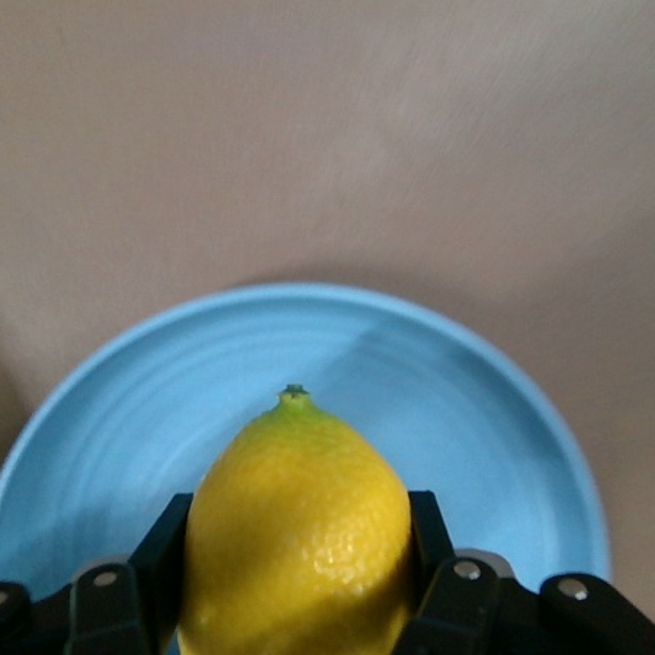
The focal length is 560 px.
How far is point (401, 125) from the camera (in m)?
0.19
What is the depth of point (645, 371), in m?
0.20
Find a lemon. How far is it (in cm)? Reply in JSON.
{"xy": [299, 527], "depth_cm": 12.0}
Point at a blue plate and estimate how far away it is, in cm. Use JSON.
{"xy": [128, 433], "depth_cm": 17.6}
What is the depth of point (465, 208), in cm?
19.3
